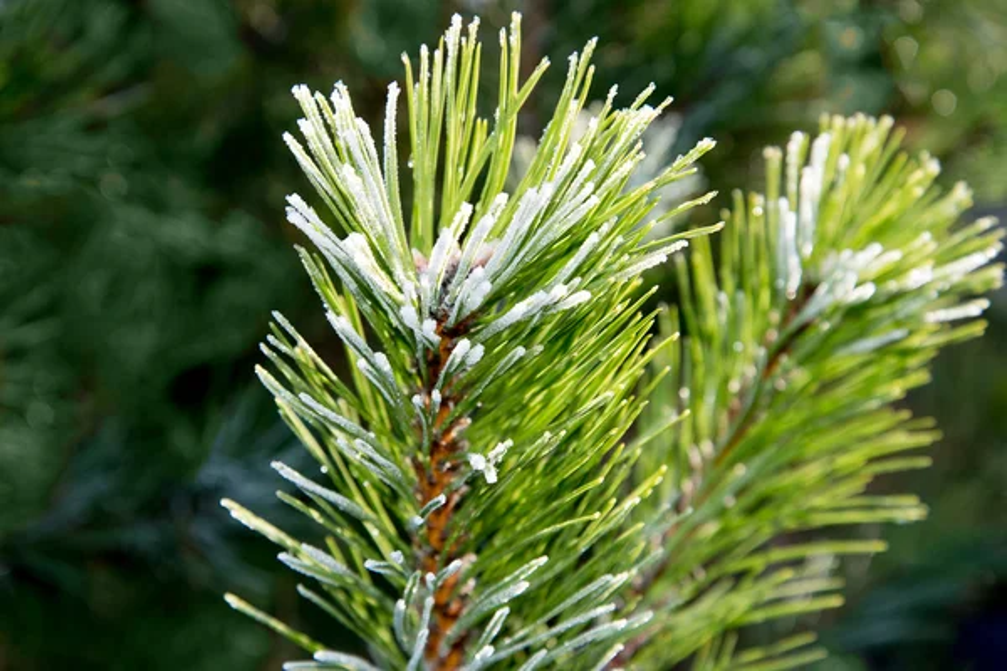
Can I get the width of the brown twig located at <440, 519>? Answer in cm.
approximately 0.7 cm
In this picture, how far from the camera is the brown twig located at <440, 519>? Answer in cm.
approximately 30.6 cm
